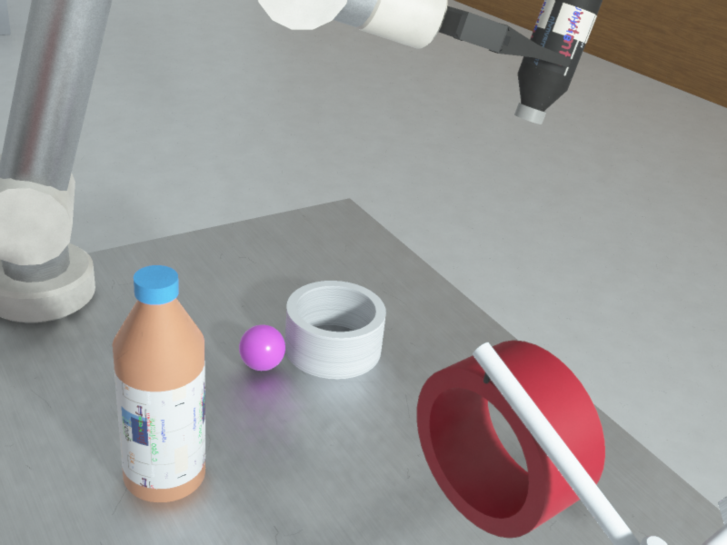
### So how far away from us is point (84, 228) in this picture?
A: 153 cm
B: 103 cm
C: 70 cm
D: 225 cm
D

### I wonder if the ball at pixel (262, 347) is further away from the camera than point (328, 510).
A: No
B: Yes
B

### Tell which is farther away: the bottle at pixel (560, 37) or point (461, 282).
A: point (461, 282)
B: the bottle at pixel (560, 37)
A

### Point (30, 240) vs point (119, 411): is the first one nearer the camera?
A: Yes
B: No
B

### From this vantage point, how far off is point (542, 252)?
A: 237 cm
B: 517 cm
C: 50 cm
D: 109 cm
A

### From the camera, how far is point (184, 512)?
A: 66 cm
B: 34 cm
A

